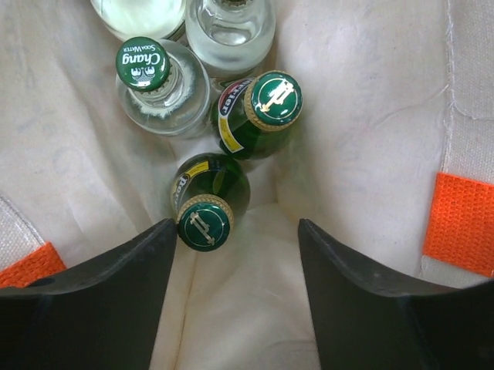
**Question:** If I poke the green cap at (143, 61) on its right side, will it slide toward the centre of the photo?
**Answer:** no

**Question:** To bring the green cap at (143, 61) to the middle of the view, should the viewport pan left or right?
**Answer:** left

